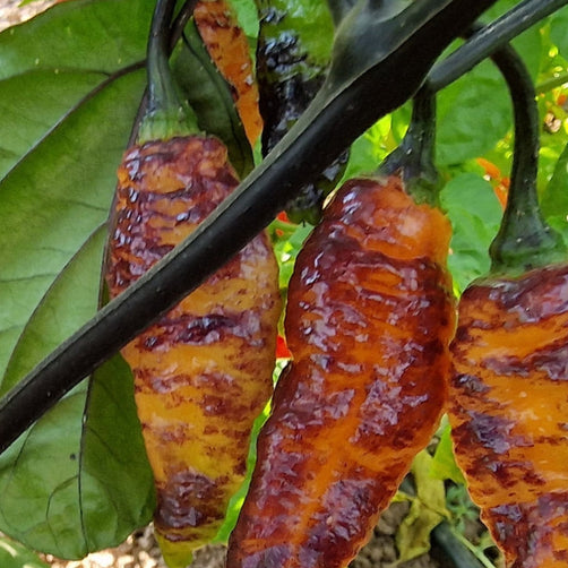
What distance separates the hanging pepper near column 340, row 405 from the camera, in cm?
Answer: 23.1 cm
distance from camera to the curved stem near column 522, row 197, in cm?
Answer: 23.3 cm
Say how far the hanging pepper near column 340, row 405 is from the point at column 476, row 475. Measure in cm.
Answer: 2.5 cm
How do the point at column 15, row 165 and the point at column 476, row 475 compare, which is closer to the camera?
Answer: the point at column 476, row 475
What is the distance between the point at column 15, row 165 and the curved stem near column 522, row 197, measured point to point, in cm?
Answer: 10.4 cm
Depth of the point at column 50, row 367 from the viewer, in cm?
Answer: 22.7 cm
